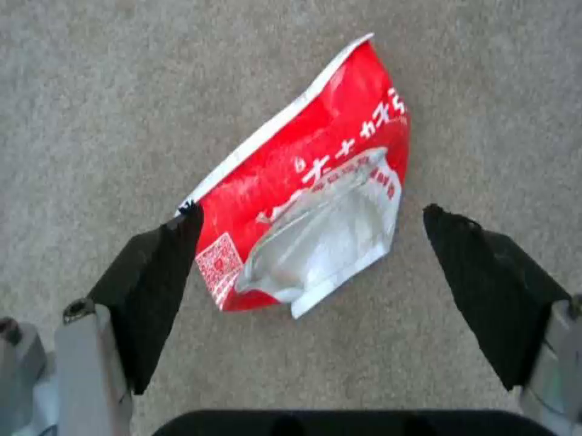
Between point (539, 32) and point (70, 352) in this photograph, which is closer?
point (70, 352)

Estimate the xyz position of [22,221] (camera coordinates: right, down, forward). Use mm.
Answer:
(-217, 3, 236)

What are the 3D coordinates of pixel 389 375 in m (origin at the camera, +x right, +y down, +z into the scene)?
(0.064, 0.077, 0.192)

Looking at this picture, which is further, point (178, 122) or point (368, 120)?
point (178, 122)

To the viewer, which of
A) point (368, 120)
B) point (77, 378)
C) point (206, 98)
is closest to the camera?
point (77, 378)

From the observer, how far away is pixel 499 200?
0.638 ft

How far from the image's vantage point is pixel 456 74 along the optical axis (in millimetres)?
206

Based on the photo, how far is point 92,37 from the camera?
24.6 cm

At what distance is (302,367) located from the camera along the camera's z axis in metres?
0.199

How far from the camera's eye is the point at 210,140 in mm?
224

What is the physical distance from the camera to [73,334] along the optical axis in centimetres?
6.7

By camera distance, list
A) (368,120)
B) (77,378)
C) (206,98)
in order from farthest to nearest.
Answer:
(206,98), (368,120), (77,378)

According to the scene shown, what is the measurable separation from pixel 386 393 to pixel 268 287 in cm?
9.4

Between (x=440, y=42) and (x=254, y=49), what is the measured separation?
0.136m

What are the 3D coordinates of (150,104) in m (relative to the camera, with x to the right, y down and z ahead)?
(-0.112, -0.067, 0.233)

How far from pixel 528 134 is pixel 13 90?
15.78 inches

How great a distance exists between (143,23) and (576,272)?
339mm

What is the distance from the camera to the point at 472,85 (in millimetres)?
204

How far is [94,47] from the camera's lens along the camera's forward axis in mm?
245

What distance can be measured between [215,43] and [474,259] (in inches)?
8.39

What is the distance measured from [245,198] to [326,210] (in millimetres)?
54

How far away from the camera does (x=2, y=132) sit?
24.7 centimetres

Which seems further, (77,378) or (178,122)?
(178,122)
